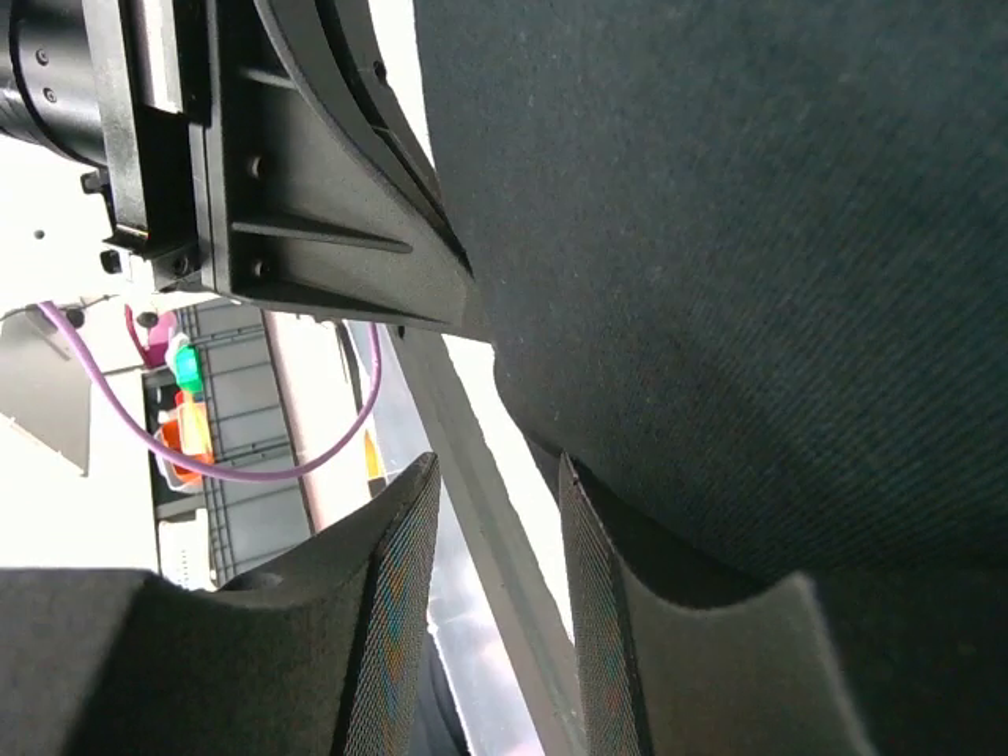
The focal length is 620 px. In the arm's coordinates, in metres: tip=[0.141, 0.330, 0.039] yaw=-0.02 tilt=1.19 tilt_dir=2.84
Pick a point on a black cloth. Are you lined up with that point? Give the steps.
Black cloth: pixel (726, 208)
Where the gripper would land, going straight down: (536, 454)
Gap right in the picture ≈ 0.042 m
Gap up in the picture ≈ 0.073 m
Picture right, in the arm's axes = (cos(yaw), sin(yaw)) = (cos(-0.02), sin(-0.02)) = (1.000, -0.020)
Picture up, in the arm's axes = (-sin(yaw), cos(yaw)) = (0.020, 1.000)
Move = gap right × picture right + gap up × picture up = 0.042 × (1.000, -0.020) + 0.073 × (0.020, 1.000) = (0.043, 0.072) m
Goal = tip + move = (0.141, 0.330) + (0.043, 0.072) = (0.184, 0.402) m
Length of the move = √(0.043² + 0.072²) = 0.084 m
Lined up (within 0.02 m)? 0.084 ≥ 0.02, so no
